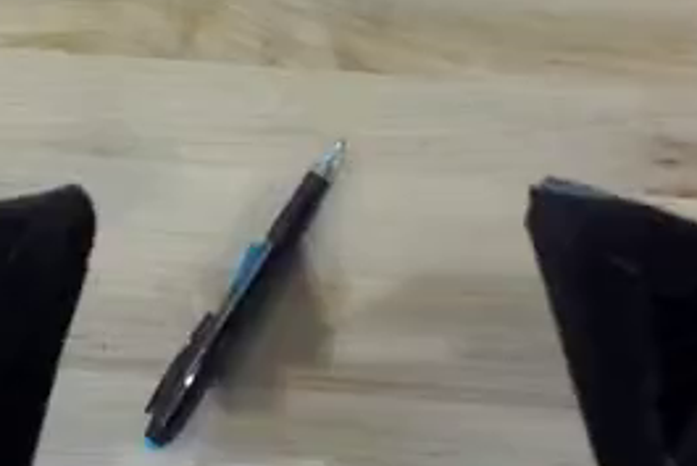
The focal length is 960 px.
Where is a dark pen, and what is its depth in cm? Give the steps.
Position in the image: (201, 359)
Endpoints: (148, 438), (343, 144)
Apparent size = sqrt((343 - 148)^2 + (438 - 144)^2) = 353 px
True size: about 14.4 cm
Depth = focal length * true size / apparent size = 960 * 14.4 / 353 = 39.2 cm
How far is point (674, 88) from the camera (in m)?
0.414
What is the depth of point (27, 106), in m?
0.423
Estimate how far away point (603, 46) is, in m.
0.419
